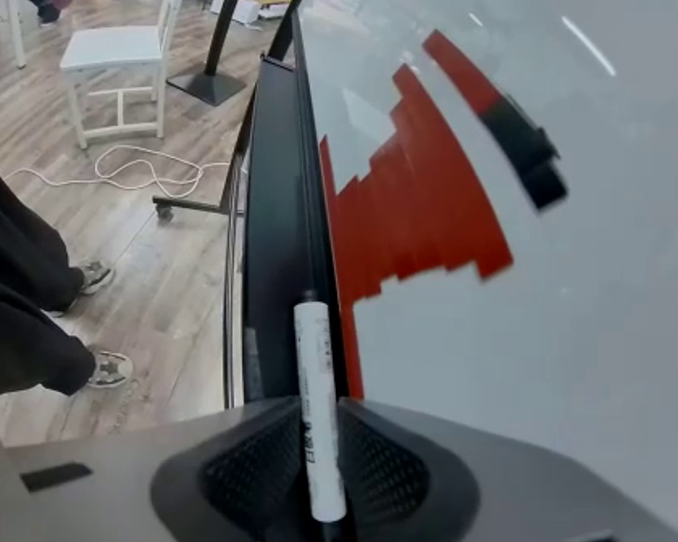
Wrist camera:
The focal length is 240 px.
Point to the white whiteboard marker.
Answer: (313, 352)
is point (467, 145) nearer to camera compared to point (339, 505)
(yes/no)
Answer: Yes.
Under 0.3 m from the camera, point (265, 270)? (yes/no)
Answer: Yes.
